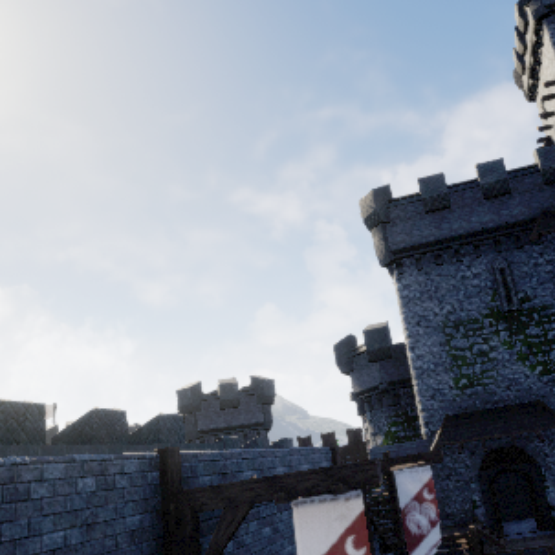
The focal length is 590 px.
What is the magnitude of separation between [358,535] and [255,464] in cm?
457

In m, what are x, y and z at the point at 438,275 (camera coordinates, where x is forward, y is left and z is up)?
(28.68, -8.26, 0.10)

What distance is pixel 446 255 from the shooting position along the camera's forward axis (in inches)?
1134

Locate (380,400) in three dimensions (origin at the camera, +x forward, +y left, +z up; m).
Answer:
(33.37, -6.11, -7.05)

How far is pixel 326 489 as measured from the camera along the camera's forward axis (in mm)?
8276

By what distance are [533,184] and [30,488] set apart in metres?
26.9

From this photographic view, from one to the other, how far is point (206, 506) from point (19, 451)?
480cm

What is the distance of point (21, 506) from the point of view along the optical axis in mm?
6715

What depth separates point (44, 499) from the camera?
704 cm

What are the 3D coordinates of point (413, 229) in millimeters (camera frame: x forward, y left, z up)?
(29362, -7109, 2457)

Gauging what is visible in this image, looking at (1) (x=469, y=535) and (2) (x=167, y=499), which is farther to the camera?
(1) (x=469, y=535)

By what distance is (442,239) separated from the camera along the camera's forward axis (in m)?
28.6

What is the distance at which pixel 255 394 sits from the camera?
146 ft

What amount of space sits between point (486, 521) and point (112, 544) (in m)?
21.8

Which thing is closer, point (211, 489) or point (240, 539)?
point (211, 489)

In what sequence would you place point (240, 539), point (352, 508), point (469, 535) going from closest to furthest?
1. point (352, 508)
2. point (240, 539)
3. point (469, 535)

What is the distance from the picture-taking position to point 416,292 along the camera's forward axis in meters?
28.9

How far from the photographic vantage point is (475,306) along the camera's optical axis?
27625 millimetres

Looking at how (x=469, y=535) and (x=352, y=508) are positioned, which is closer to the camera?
(x=352, y=508)

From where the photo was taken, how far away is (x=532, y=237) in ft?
85.7

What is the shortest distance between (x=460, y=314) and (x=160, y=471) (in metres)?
21.5

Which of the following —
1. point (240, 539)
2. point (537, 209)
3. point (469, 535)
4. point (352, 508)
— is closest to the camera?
point (352, 508)

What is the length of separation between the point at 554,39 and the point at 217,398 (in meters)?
33.7
